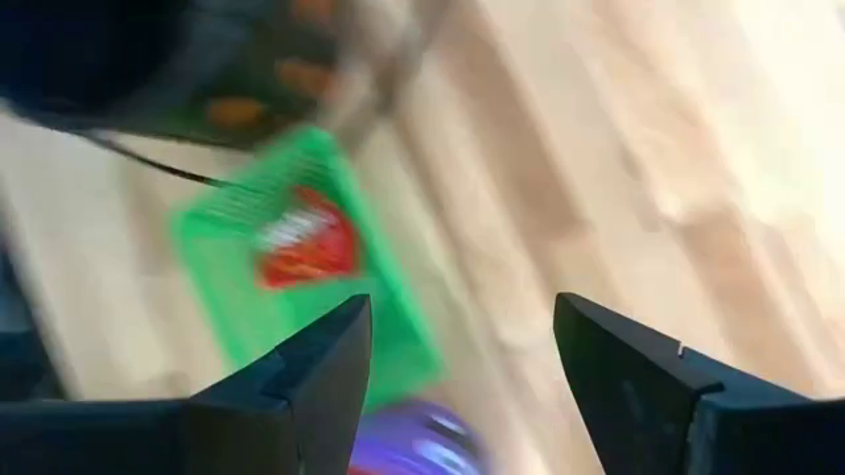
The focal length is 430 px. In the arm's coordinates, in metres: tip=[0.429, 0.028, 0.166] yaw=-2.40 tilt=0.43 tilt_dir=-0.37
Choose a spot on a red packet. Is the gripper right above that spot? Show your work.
Red packet: at (309, 246)
Going straight down, the gripper lands at: (500, 274)
Offset right in the image ~ -0.121 m
Offset up in the image ~ 0.019 m
Image right, in the arm's axes = (cos(yaw), sin(yaw)) = (cos(-2.40), sin(-2.40)) = (-0.737, -0.675)
Image up, in the arm's axes = (-sin(yaw), cos(yaw)) = (0.675, -0.737)
Move = offset right * image right + offset up * image up = -0.121 * (-0.737, -0.675) + 0.019 * (0.675, -0.737) = (0.102, 0.068) m
New position = tip + move = (0.429, 0.028) + (0.102, 0.068) = (0.531, 0.096) m
Distance to move = sqrt(0.102**2 + 0.068**2) = 0.123 m
Lined up (within 0.02 m)? 0.123 >= 0.02, so no
